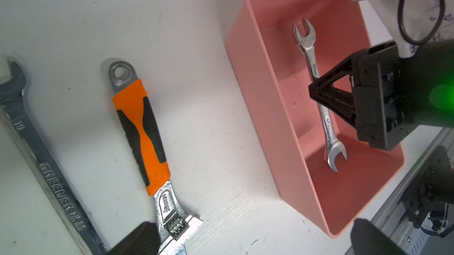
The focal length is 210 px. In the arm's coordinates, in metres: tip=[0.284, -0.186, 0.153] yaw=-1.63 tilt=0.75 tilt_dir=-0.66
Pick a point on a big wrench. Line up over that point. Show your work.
Big wrench: at (178, 222)
Spot straight below the gripper: (195, 181)
Offset right in the picture ≈ -0.018 m
Offset up in the picture ≈ -0.033 m
Picture right, in the arm's axes = (cos(yaw), sin(yaw)) = (cos(-1.63), sin(-1.63)) = (-0.059, -0.998)
Picture up, in the arm's axes = (-sin(yaw), cos(yaw)) = (0.998, -0.059)
Move = offset right × picture right + offset up × picture up = -0.018 × (-0.059, -0.998) + (-0.033) × (0.998, -0.059) = (-0.032, 0.020) m
New position = tip + move = (0.284, -0.186) + (-0.032, 0.020) = (0.252, -0.166) m
Distance to move = √((-0.032)² + 0.020²) = 0.038 m
Already lined up (within 0.02 m)? 0.038 ≥ 0.02, so no
